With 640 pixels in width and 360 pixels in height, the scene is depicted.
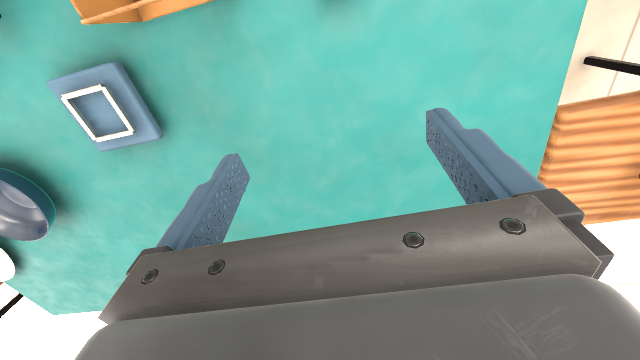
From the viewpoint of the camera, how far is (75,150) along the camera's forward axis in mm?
440

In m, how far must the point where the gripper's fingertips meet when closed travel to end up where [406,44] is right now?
0.26

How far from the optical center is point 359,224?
0.216 ft

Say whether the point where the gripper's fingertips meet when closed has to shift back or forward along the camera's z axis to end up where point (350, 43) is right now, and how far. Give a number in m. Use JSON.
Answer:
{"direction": "forward", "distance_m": 0.178}

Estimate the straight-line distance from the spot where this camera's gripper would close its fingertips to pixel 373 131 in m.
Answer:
0.26

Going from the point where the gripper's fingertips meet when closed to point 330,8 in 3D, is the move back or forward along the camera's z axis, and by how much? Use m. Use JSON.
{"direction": "forward", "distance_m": 0.158}

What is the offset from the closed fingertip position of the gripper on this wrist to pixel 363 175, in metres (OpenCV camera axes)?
(0.071, 0.012, 0.290)

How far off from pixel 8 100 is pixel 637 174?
1.48 metres

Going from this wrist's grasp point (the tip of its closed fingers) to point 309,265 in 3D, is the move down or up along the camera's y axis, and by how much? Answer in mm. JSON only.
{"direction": "down", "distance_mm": 40}

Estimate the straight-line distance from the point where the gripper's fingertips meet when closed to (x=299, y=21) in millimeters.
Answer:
249

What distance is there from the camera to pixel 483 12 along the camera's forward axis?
12.01 inches

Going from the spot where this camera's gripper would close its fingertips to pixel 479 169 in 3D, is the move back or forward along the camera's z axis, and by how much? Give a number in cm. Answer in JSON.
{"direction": "back", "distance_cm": 6.2}

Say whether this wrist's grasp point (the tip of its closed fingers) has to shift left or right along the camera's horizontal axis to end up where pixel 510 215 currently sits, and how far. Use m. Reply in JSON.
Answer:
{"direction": "right", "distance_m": 0.037}

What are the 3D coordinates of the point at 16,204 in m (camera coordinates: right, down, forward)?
(-0.613, 0.049, 0.508)

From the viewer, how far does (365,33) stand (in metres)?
0.32

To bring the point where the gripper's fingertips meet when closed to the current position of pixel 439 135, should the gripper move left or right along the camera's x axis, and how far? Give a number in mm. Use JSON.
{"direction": "right", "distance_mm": 51}

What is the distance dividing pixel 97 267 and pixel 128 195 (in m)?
0.29

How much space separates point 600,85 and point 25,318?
461.0cm

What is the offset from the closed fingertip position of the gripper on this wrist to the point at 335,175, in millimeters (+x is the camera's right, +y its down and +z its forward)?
(22, 12, 293)

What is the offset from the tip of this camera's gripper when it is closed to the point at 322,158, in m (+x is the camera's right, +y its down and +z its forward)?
(-0.001, -0.017, 0.275)
